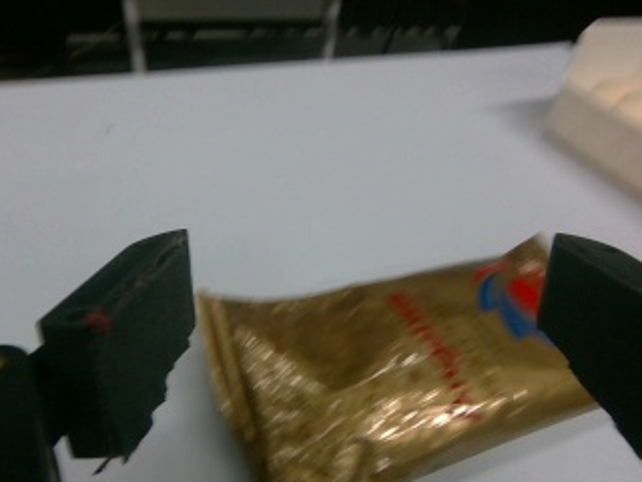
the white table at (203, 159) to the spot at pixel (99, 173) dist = 0.065 m
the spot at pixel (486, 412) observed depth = 0.167 m
